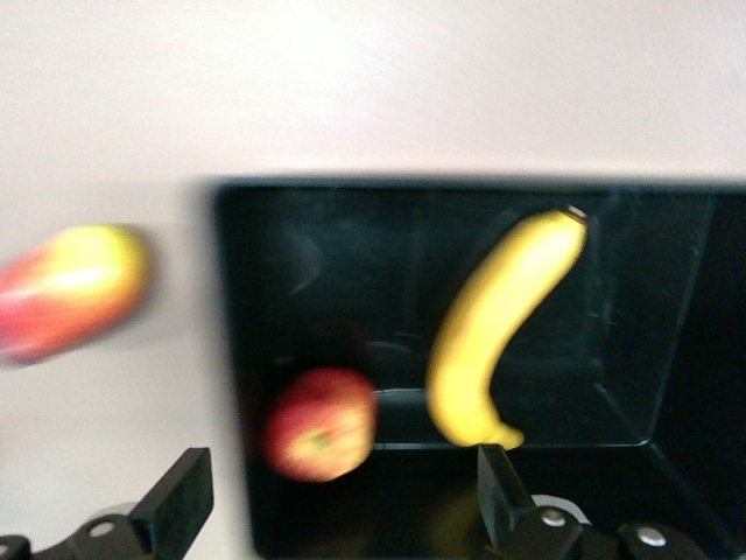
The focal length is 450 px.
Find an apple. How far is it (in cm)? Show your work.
Pixel: (319, 424)
Edge pixels: (314, 482), (324, 368)
Span in pixels = √((324 - 314)² + (482 - 368)²) = 114 px
True span ≈ 7.7 cm
Depth = focal length × true span / span in pixels = 450 × 7.7 / 114 = 30.4 cm
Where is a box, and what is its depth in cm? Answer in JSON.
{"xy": [653, 292], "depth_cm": 32.9}
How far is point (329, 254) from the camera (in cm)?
31.3
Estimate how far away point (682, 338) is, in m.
0.338
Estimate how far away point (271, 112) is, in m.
0.280
